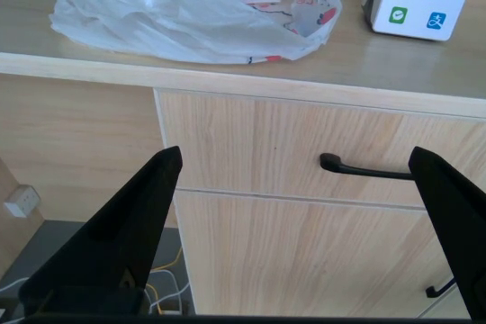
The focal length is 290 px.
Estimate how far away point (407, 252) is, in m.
0.434
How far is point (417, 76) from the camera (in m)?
0.274
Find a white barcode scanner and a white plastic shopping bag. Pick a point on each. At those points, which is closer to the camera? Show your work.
White barcode scanner: pixel (416, 16), depth ≈ 33.3 cm
White plastic shopping bag: pixel (195, 31), depth ≈ 22.3 cm
Compare the depths: 22.3 < 33.3
Answer: white plastic shopping bag
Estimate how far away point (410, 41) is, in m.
0.324
